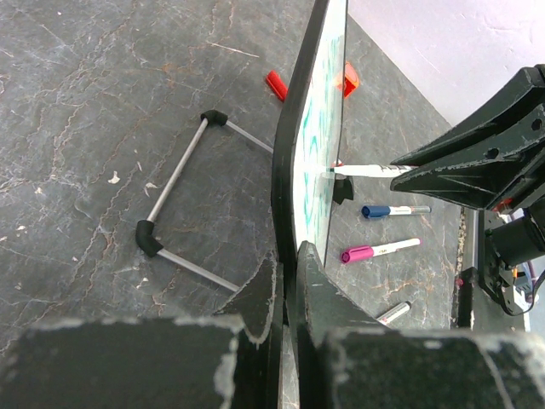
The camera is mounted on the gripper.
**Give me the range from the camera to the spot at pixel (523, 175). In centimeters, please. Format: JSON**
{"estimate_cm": 25.1}

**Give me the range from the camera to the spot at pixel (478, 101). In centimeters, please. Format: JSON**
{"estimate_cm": 70.6}

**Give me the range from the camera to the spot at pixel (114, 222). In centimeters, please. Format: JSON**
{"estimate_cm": 25.1}

